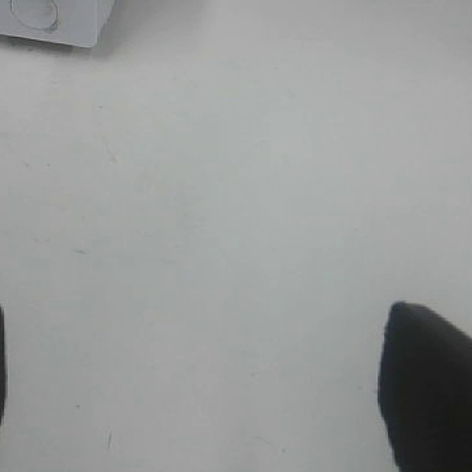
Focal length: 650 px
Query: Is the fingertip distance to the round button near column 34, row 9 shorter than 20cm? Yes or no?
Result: No
